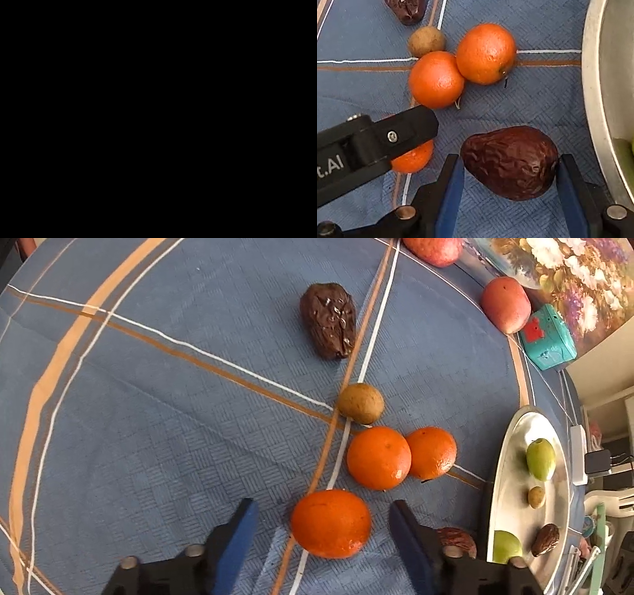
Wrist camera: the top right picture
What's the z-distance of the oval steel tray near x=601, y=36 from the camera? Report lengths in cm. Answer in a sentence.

Seen from the camera, the oval steel tray near x=601, y=36 lies at a depth of 12.1cm.

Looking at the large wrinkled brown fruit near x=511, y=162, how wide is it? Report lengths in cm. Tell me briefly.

The large wrinkled brown fruit near x=511, y=162 measures 3.9cm across.

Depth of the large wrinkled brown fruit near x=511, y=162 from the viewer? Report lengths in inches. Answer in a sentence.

Measured from the camera, the large wrinkled brown fruit near x=511, y=162 is 4.2in away.

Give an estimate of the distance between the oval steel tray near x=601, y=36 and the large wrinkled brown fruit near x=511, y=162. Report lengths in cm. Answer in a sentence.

In the real scene, the oval steel tray near x=601, y=36 and the large wrinkled brown fruit near x=511, y=162 are separated by 7.1cm, point to point.

